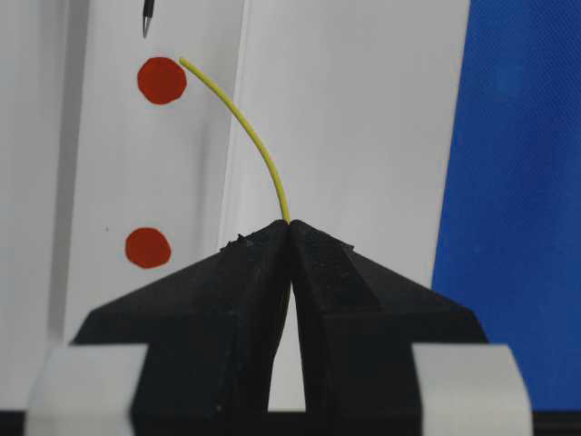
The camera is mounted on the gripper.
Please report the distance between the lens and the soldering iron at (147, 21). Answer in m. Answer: 0.203 m
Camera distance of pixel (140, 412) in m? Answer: 0.061 m
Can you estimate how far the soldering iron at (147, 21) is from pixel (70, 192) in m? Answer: 0.073 m
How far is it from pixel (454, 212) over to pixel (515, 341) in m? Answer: 0.063 m
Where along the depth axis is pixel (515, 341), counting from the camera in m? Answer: 0.247 m
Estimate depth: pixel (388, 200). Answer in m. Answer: 0.236 m
